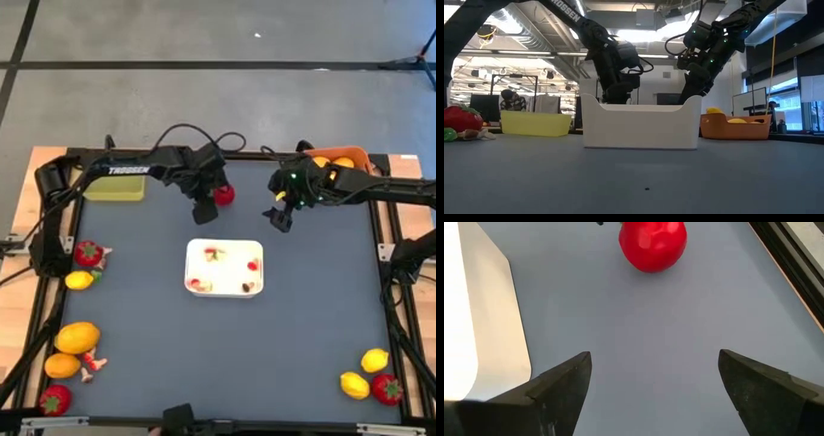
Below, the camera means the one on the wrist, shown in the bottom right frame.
- jaw tip to the white tray @ (x=468, y=335) distance: 12.4 centimetres.
- the strawberry @ (x=653, y=244) from gripper fingertips: 12.0 centimetres.
